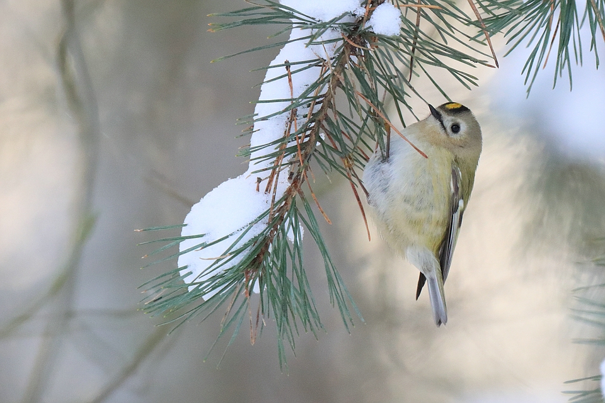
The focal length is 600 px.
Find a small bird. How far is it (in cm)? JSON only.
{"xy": [425, 192], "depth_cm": 23.3}
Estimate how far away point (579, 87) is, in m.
0.251
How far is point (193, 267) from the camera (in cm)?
16.3
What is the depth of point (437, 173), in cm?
23.4
